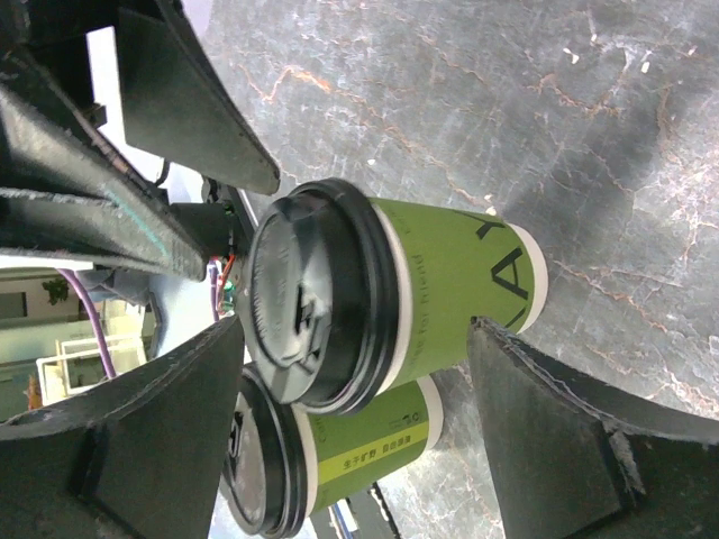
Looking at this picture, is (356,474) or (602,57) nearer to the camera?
(602,57)

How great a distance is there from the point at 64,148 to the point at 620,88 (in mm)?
203

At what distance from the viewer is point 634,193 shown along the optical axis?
0.19m

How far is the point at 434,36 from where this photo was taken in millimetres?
278

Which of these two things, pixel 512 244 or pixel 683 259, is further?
pixel 512 244

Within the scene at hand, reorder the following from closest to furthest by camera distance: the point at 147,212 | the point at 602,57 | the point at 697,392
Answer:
the point at 147,212, the point at 697,392, the point at 602,57

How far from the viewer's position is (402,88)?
302mm

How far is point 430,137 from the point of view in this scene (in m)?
0.28

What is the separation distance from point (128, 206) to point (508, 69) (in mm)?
187

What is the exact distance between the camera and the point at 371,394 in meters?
0.17

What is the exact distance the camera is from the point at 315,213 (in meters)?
0.17

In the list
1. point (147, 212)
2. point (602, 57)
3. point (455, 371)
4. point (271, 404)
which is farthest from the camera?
point (455, 371)

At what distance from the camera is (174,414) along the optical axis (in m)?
0.09

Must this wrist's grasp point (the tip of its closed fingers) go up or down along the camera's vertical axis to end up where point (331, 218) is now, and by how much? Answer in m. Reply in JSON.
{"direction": "up", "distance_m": 0.035}

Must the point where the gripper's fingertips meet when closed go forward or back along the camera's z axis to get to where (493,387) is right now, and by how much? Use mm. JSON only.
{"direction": "back", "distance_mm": 29}

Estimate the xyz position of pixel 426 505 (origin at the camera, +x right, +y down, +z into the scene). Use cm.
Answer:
(4.3, 15.2, 31.0)

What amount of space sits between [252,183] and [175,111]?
42mm

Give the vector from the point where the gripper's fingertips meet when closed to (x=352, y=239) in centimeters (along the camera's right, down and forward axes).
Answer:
(-0.1, -2.7, 1.5)

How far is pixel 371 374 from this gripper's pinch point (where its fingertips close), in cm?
2.4

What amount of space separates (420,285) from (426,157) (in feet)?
0.46

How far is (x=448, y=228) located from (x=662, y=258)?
8.3cm

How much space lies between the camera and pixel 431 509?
30.6 centimetres

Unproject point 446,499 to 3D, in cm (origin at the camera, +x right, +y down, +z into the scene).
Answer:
(5.3, 14.0, 29.5)

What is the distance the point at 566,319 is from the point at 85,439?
0.674 ft

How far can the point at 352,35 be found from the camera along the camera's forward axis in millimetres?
343

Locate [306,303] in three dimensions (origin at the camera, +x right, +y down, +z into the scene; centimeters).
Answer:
(-1.8, 1.2, 16.7)
